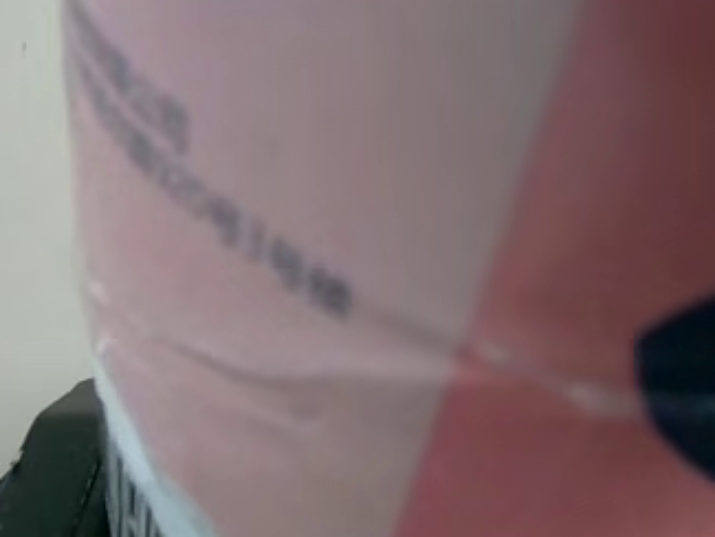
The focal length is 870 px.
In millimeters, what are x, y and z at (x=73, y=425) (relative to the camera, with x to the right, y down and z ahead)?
(-24, 13, 72)

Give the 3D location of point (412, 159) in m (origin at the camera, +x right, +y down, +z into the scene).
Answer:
(0.003, -0.007, 0.053)

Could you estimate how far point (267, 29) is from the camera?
0.178 ft

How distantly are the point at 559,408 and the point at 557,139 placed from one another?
0.02m

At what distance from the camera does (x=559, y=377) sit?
0.05 m

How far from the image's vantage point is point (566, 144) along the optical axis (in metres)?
0.05

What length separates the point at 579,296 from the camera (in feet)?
0.17

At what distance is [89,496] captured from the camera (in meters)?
0.07

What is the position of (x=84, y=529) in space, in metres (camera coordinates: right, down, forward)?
(-0.020, 0.019, 0.063)

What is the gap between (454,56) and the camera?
0.169ft

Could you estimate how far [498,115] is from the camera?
0.05 meters

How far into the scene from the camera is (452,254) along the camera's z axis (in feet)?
0.17

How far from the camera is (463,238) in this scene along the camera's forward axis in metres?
0.05

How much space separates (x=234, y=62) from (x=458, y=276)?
0.065 ft
